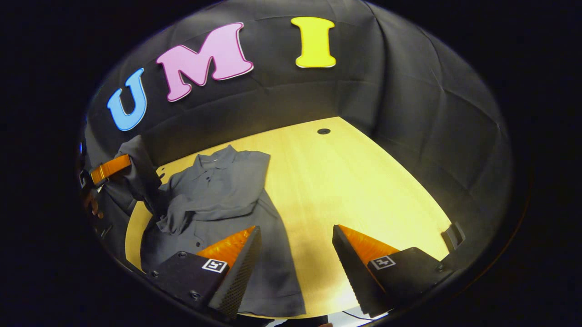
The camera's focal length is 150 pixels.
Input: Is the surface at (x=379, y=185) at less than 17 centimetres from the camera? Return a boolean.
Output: False
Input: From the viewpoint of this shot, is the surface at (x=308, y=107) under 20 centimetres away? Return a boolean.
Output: False
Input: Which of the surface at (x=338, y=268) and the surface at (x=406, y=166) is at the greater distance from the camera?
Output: surface at (x=406, y=166)
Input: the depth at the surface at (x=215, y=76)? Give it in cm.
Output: 35.2
